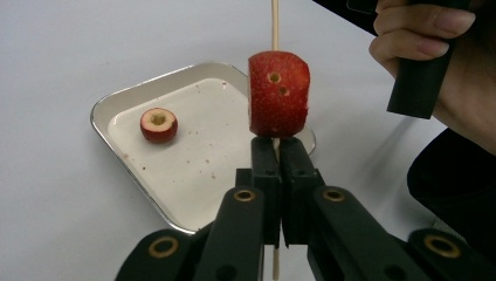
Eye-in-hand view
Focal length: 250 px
Does the red fruit chunk @ (277, 69) surpass 30 millimeters in width? no
how far is the white tray @ (181, 171) from the red fruit chunk @ (277, 69) in real life
In mm, please. ~137 millimeters
Can u tell how long the red fruit chunk @ (277, 69) is
In mm, please. ~31 millimeters
Is the white tray @ (181, 171) nearer the camera than the red fruit chunk @ (277, 69), or is it the reverse? the red fruit chunk
